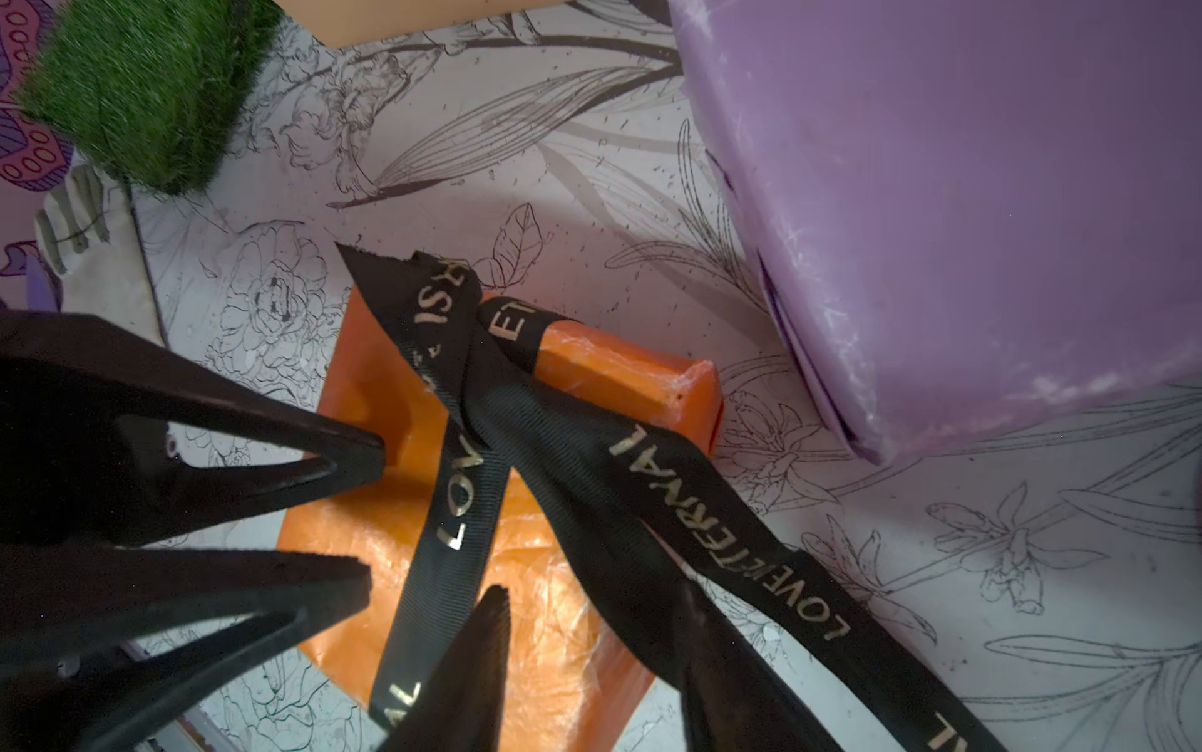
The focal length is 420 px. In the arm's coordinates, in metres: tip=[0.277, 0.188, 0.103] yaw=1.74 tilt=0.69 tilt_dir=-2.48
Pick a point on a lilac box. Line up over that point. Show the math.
Lilac box: at (958, 155)
Where the gripper would land: (610, 590)
Error right in the picture ≈ 0.079 m
Error up in the picture ≈ 0.092 m
Picture right, in the arm's axes = (cos(yaw), sin(yaw)) = (cos(1.74), sin(1.74)) = (-0.168, 0.986)
Picture up, in the arm's axes = (-sin(yaw), cos(yaw)) = (-0.986, -0.168)
Move = error right × picture right + error up × picture up = 0.079 × (-0.168, 0.986) + 0.092 × (-0.986, -0.168) = (-0.104, 0.062) m
Goal = tip + move = (0.277, 0.188) + (-0.104, 0.062) = (0.173, 0.250) m
Distance to move = √((-0.104)² + 0.062²) = 0.121 m
Lined up already (within 0.02 m)? 0.121 ≥ 0.02, so no
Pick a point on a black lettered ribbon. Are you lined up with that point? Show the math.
Black lettered ribbon: at (615, 474)
Where the gripper would land: (610, 590)
Error right in the picture ≈ 0.003 m
Error up in the picture ≈ 0.027 m
Picture right, in the arm's axes = (cos(yaw), sin(yaw)) = (cos(1.74), sin(1.74)) = (-0.168, 0.986)
Picture up, in the arm's axes = (-sin(yaw), cos(yaw)) = (-0.986, -0.168)
Move = error right × picture right + error up × picture up = 0.003 × (-0.168, 0.986) + 0.027 × (-0.986, -0.168) = (-0.027, -0.002) m
Goal = tip + move = (0.277, 0.188) + (-0.027, -0.002) = (0.250, 0.186) m
Distance to move = √((-0.027)² + (-0.002)²) = 0.027 m
Lined up (within 0.02 m)? 0.027 ≥ 0.02, so no
